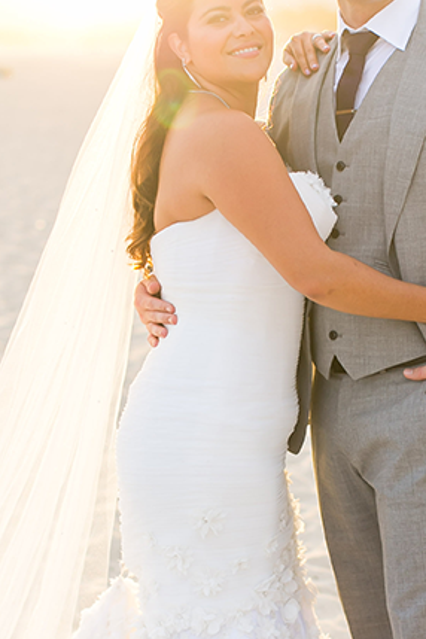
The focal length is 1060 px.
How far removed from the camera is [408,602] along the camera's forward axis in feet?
8.38

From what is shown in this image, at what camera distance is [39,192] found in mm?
14801

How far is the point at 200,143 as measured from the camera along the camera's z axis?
2.64 metres

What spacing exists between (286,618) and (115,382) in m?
0.85

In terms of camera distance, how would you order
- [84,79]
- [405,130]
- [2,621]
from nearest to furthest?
[405,130] → [2,621] → [84,79]

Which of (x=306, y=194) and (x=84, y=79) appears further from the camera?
(x=84, y=79)

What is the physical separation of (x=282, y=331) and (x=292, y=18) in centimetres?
236

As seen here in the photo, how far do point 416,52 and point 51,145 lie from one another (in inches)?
722

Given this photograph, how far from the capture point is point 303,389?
9.27 feet

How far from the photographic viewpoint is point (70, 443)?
120 inches

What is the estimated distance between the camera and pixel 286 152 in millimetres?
2881

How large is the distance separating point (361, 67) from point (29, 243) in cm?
918

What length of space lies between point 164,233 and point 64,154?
16.5 m

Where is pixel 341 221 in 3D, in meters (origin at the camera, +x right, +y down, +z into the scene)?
(0.32, -0.25, 2.66)

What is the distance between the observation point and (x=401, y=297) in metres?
2.48

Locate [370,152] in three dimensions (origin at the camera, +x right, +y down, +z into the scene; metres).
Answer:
(0.38, -0.41, 2.58)

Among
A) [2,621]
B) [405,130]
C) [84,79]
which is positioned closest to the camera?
[405,130]

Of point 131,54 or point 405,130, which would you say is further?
point 131,54

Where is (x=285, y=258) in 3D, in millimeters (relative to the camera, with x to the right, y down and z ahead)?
(173, -146, 2530)

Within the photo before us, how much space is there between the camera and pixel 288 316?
274 centimetres

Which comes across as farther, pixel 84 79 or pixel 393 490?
pixel 84 79

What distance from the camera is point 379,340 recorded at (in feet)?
8.47

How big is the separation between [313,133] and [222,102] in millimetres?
250
